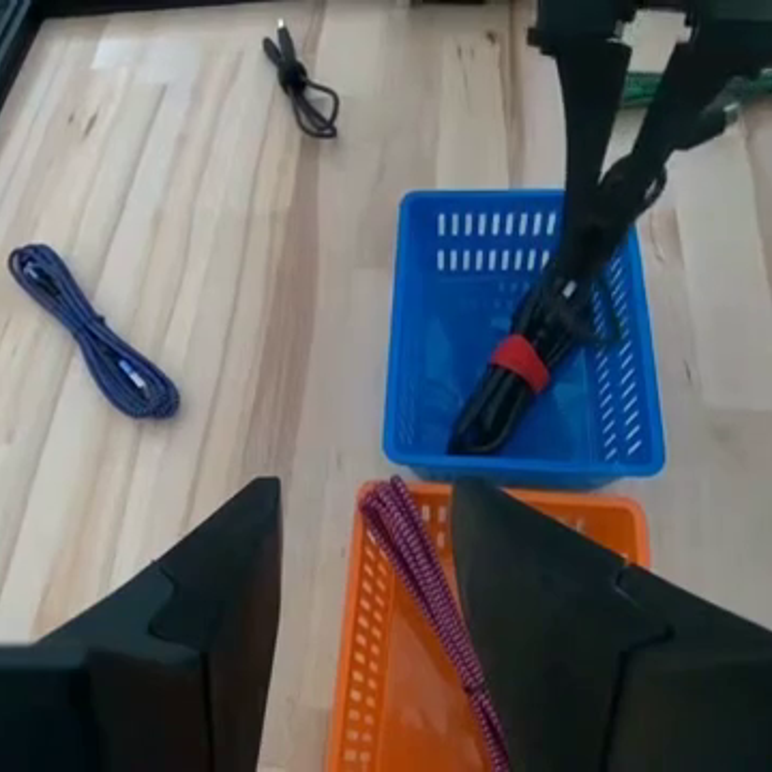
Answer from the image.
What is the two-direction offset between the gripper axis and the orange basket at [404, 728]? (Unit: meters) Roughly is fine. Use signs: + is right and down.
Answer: (0.03, 0.18)
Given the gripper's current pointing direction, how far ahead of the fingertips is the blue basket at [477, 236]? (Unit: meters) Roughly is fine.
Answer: 0.29
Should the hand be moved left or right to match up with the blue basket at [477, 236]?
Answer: right
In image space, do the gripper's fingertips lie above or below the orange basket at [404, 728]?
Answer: Above
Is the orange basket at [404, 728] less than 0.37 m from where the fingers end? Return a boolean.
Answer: True
